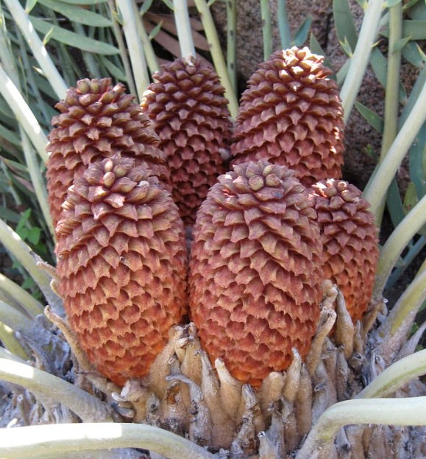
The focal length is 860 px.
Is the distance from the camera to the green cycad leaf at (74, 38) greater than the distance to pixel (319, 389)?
yes

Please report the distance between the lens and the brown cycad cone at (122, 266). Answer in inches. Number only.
41.3

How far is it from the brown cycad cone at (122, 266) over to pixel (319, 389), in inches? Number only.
12.1

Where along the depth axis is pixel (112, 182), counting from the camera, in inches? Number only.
41.2

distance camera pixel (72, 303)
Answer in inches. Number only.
42.8

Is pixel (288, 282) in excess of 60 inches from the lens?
no

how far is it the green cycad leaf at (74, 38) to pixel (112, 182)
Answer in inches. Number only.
26.0

